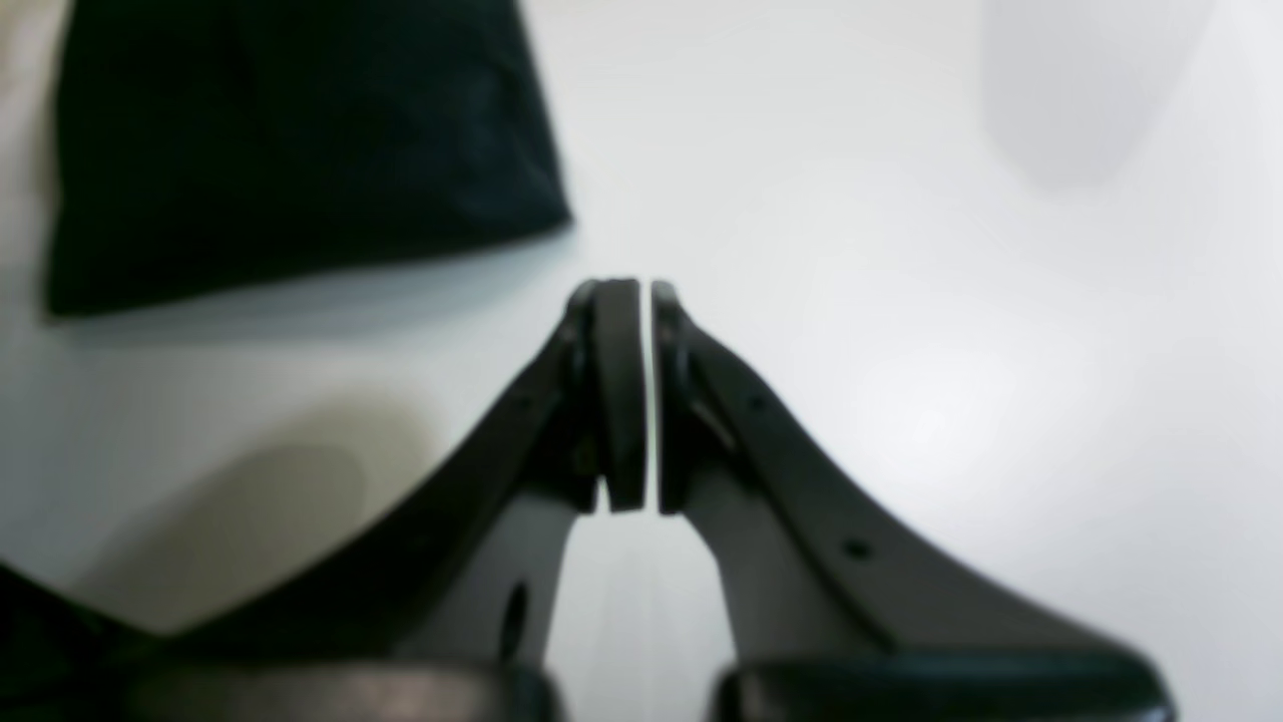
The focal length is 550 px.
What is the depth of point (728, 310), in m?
0.196
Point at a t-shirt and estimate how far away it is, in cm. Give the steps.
Pixel: (302, 141)
Edge pixels: (57, 158), (555, 158)
Size in pixels = 555 - 57 = 498 px
True size ≈ 16.9 cm
Depth = focal length × true size / size in pixels = 550 × 16.9 / 498 = 18.7 cm
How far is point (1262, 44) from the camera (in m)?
0.267
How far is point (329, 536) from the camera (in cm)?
16.4
